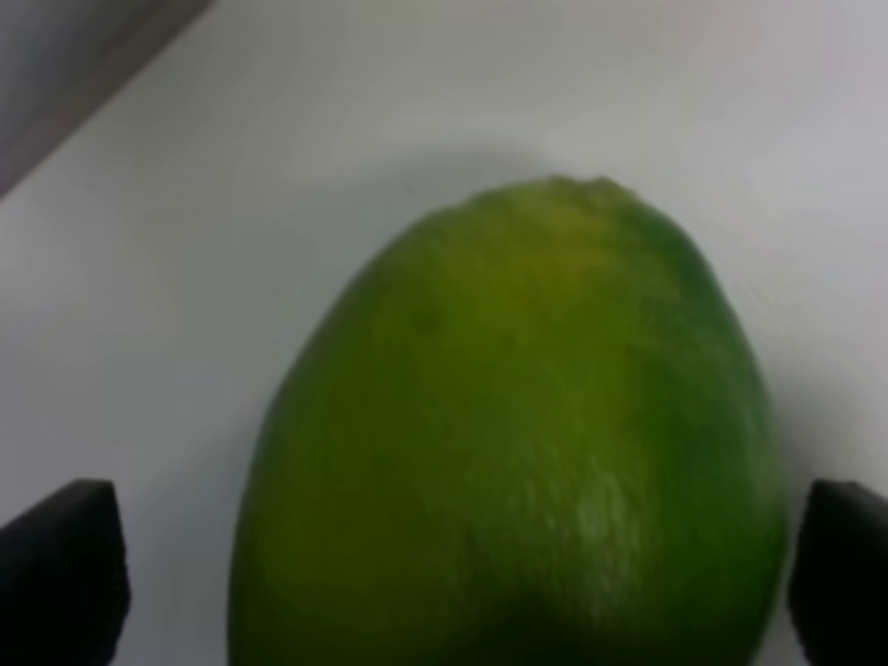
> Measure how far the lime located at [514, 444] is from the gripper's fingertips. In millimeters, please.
About 39 millimeters from the lime located at [514, 444].
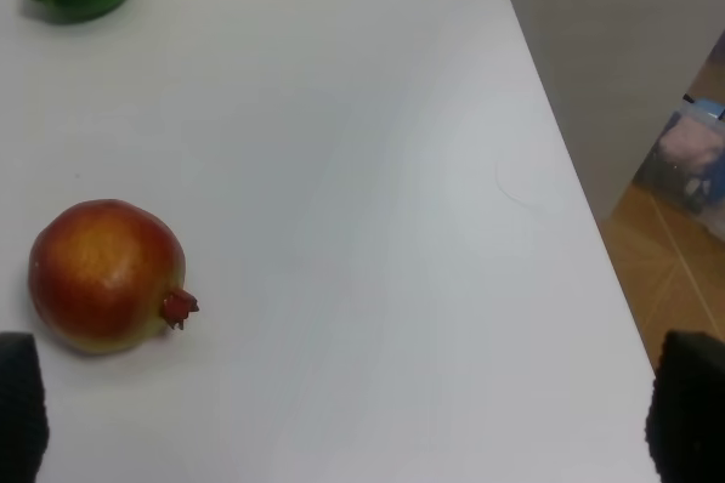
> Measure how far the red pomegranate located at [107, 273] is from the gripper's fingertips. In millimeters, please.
About 244 millimeters from the red pomegranate located at [107, 273].
